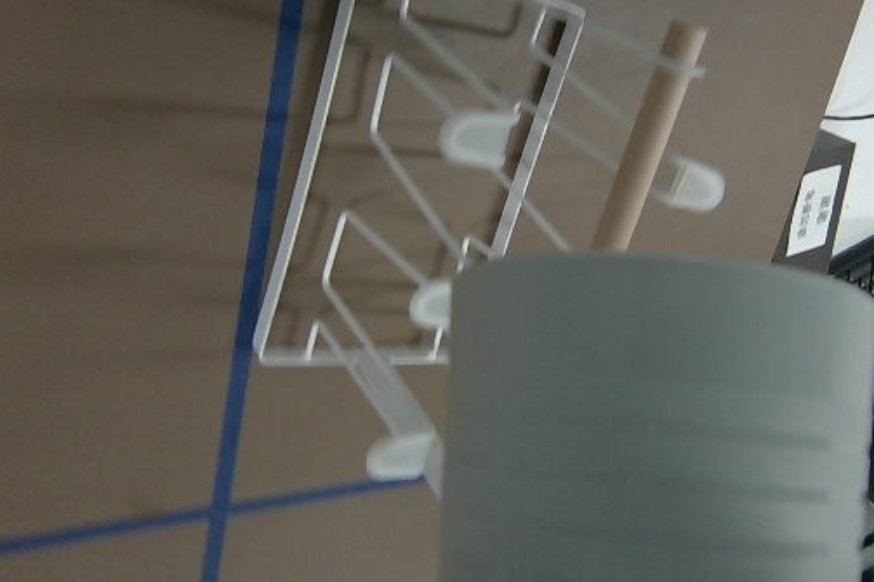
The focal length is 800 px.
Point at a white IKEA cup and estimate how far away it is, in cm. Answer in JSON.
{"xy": [661, 414], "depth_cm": 9.8}
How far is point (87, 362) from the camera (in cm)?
39.1
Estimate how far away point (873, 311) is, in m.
0.12
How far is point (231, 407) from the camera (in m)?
0.44
